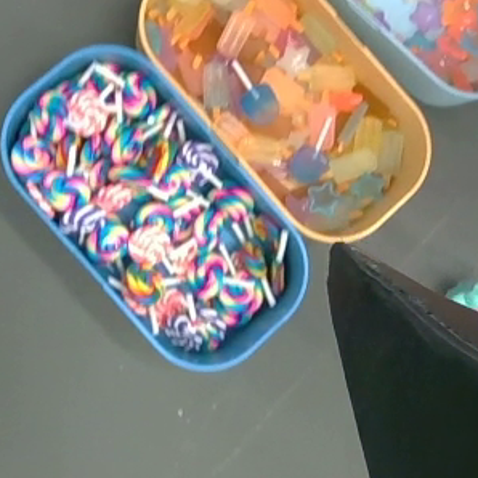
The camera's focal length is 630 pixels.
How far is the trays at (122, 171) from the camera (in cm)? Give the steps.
Physical size: about 19.2 cm
Opposite edges: (41, 79), (269, 337)
Size in the image = sqrt((269 - 41)^2 + (337 - 79)^2) = 344 px
Depth = focal length * physical size / size in the image = 630 * 19.2 / 344 = 35.2 cm
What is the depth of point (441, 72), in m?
0.395
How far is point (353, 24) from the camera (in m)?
0.376
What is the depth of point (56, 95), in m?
0.344
